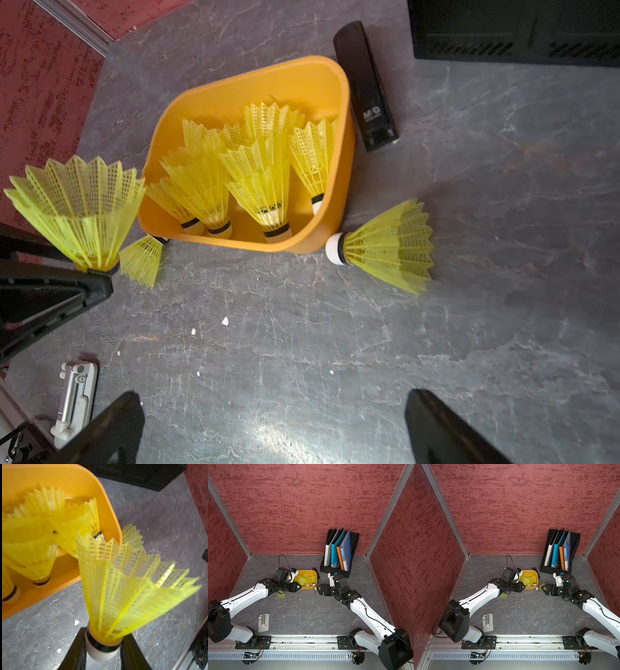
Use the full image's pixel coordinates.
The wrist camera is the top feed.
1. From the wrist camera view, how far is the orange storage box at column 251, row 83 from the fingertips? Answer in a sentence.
From the end effector fingertips to the orange storage box at column 251, row 83 it is 28.2 cm.
